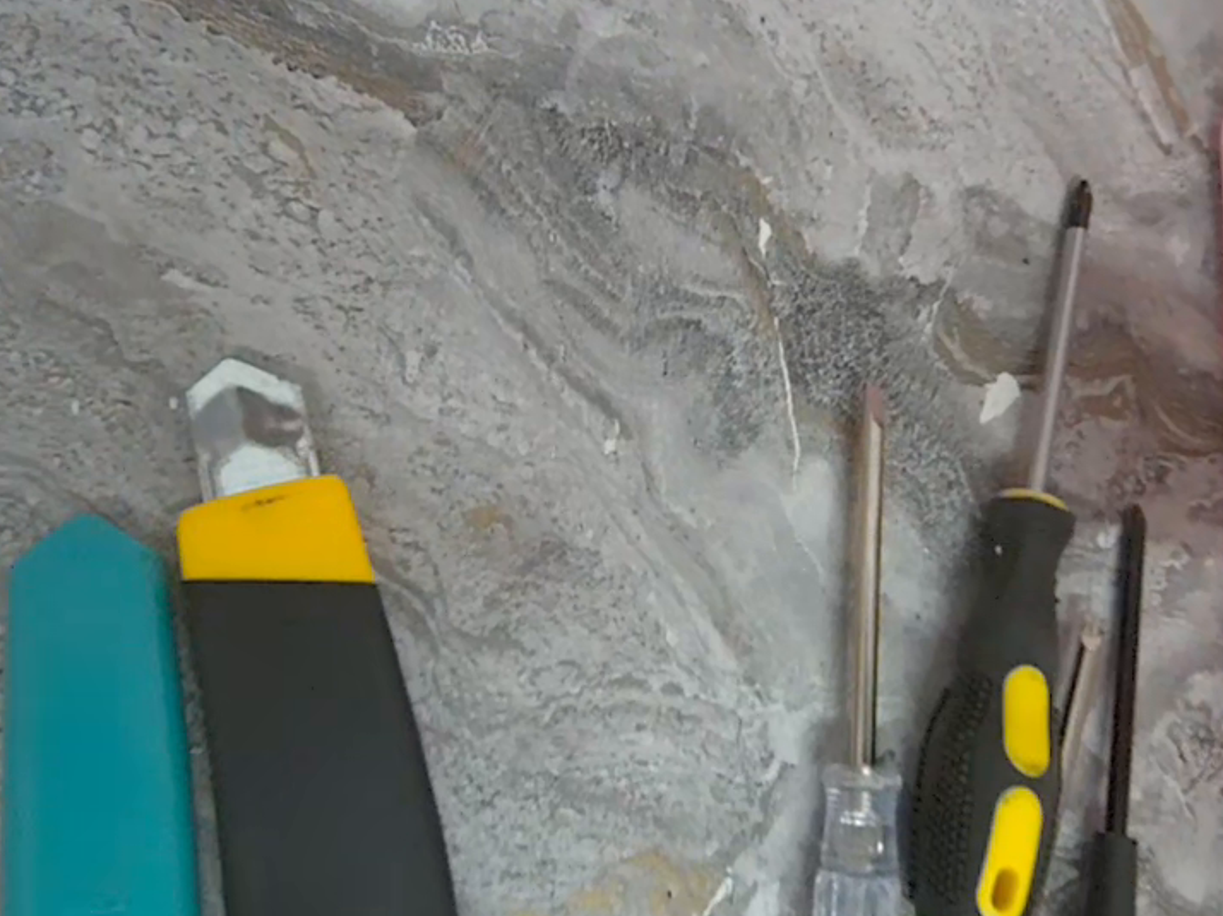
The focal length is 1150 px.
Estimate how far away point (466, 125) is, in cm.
22.9
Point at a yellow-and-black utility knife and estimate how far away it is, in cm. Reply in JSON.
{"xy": [338, 901], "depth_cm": 18.7}
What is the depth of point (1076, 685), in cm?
24.1
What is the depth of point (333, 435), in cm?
21.2
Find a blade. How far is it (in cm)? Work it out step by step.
Pixel: (247, 416)
Opposite edges: (233, 360), (263, 484)
Span in pixels = sqrt((263 - 233)**2 + (484 - 360)**2) = 128 px
Actual span ~ 2.2 cm
Distance from the camera = focal length * actual span / span in pixels = 1150 * 2.2 / 128 = 19.8 cm
